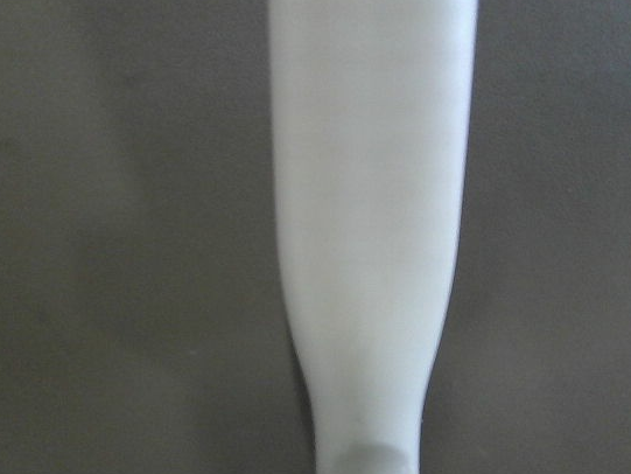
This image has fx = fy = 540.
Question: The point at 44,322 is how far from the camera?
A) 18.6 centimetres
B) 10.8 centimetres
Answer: A

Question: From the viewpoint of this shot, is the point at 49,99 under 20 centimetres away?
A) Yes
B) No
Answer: A

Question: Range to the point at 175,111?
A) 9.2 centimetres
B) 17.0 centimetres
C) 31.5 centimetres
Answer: B

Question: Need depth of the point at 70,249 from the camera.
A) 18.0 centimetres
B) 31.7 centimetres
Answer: A

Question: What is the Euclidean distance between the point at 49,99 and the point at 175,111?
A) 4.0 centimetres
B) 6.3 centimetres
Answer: A

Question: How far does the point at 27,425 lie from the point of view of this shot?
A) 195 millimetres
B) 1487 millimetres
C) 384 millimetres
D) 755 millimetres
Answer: A

